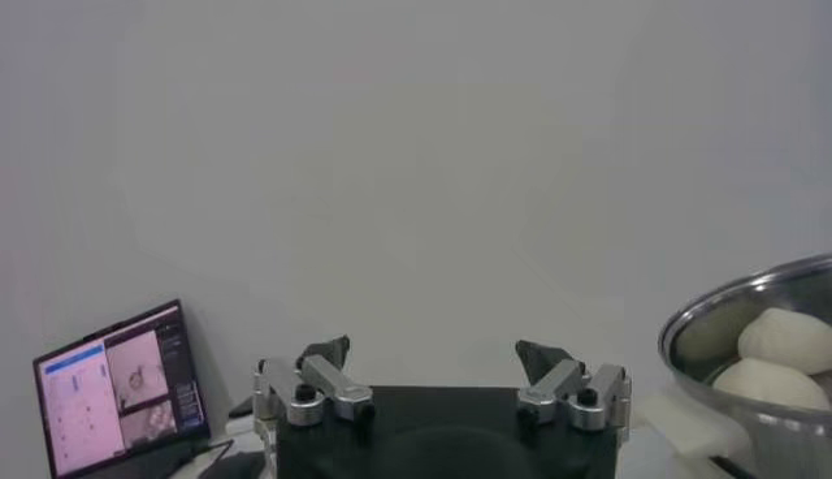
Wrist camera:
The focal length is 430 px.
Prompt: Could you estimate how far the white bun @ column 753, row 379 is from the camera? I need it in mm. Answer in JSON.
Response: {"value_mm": 343}

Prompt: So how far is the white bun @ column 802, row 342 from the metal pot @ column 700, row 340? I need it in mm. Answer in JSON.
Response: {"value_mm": 80}

